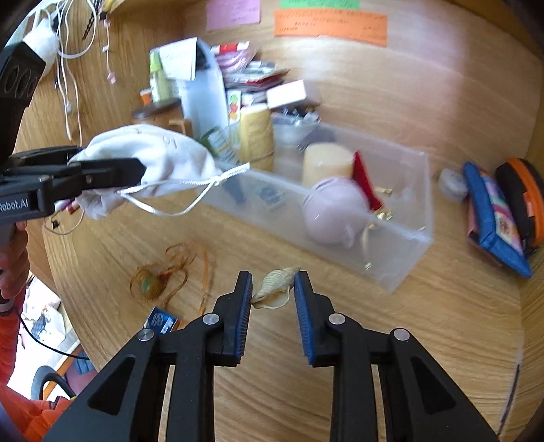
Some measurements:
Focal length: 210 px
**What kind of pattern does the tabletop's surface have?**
The tabletop has a light brown wood grain pattern.

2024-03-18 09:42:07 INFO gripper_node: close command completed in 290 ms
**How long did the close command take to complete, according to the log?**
The close command completed in 290 ms.

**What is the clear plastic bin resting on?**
The clear plastic bin is on the wooden table.

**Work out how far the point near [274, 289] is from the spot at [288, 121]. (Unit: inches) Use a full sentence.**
The distance of the point near [274, 289] from the spot at [288, 121] is about 10.5 inches.

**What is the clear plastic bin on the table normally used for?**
Storing things

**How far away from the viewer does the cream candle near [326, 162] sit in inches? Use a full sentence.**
The z-distance from the camera to the cream candle near [326, 162] is 8.0 inches.

